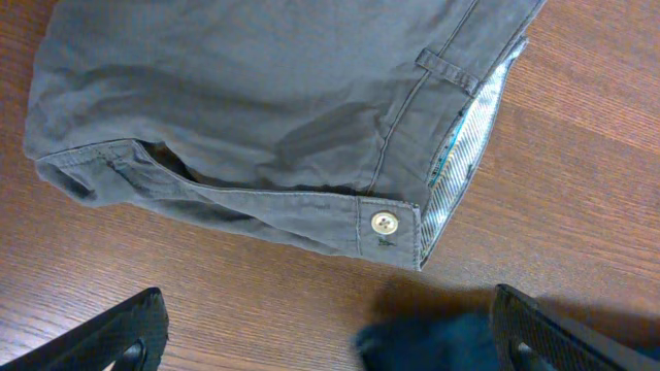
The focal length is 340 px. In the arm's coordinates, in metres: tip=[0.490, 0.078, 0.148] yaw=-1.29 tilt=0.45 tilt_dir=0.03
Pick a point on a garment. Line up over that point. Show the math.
Garment: pixel (281, 120)
Where the gripper would land: (307, 236)
Error right in the picture ≈ -0.016 m
Error up in the picture ≈ 0.071 m
Picture right, in the arm's axes = (cos(yaw), sin(yaw)) = (cos(-1.29), sin(-1.29)) = (0.277, -0.961)
Picture up, in the arm's axes = (-sin(yaw), cos(yaw)) = (0.961, 0.277)
Move = error right × picture right + error up × picture up = -0.016 × (0.277, -0.961) + 0.071 × (0.961, 0.277) = (0.064, 0.035) m
Goal = tip + move = (0.490, 0.078) + (0.064, 0.035) = (0.554, 0.113) m
Length of the move = √(0.064² + 0.035²) = 0.073 m
Lined up before moving (within 0.02 m)? 0.073 ≥ 0.02, so no
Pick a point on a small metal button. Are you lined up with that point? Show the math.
Small metal button: pixel (384, 221)
Where the gripper would land: (307, 236)
Error right in the picture ≈ 0.044 m
Error up in the picture ≈ 0.011 m
Picture right, in the arm's axes = (cos(yaw), sin(yaw)) = (cos(-1.29), sin(-1.29)) = (0.277, -0.961)
Picture up, in the arm's axes = (-sin(yaw), cos(yaw)) = (0.961, 0.277)
Move = error right × picture right + error up × picture up = 0.044 × (0.277, -0.961) + 0.011 × (0.961, 0.277) = (0.023, -0.039) m
Goal = tip + move = (0.490, 0.078) + (0.023, -0.039) = (0.513, 0.039) m
Length of the move = √(0.023² + (-0.039)²) = 0.045 m
Lined up (within 0.02 m)? 0.045 ≥ 0.02, so no
